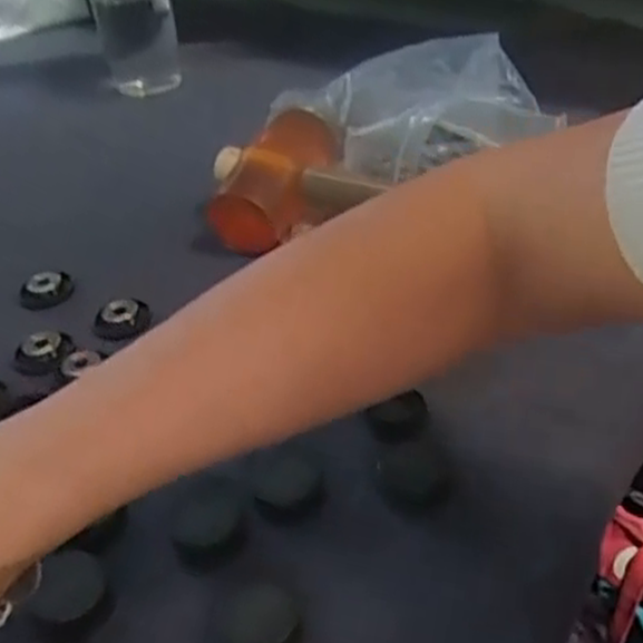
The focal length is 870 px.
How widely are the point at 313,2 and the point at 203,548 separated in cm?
78.6

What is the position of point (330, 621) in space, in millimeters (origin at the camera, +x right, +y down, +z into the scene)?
(5, 122, 373)

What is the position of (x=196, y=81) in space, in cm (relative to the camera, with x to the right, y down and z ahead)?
(-12.9, -25.1, 90.5)

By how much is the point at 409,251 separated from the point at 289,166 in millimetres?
309

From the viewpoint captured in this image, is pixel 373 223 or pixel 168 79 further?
pixel 168 79

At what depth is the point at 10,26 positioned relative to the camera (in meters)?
0.97

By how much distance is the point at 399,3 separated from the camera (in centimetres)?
95.2

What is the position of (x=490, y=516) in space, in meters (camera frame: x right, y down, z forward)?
(0.081, 0.091, 0.415)

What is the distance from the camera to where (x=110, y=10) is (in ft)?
2.57

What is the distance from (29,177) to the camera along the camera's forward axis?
2.711ft

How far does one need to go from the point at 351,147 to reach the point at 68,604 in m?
0.35

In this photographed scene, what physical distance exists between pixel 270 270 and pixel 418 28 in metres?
0.77

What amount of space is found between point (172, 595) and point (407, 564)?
0.331 ft

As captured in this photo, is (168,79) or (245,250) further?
(168,79)

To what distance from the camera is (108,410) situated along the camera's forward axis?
30.8 centimetres

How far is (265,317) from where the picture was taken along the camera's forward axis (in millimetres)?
315

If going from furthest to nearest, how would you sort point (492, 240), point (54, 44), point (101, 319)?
point (54, 44) > point (101, 319) > point (492, 240)

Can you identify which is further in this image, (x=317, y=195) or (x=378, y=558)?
(x=317, y=195)

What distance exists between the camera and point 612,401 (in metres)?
0.46

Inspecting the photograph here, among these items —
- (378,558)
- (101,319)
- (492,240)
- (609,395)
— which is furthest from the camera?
(101,319)

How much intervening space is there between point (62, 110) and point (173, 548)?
55.8 cm

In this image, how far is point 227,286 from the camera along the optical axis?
1.051ft

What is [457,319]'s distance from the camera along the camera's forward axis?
0.32 metres
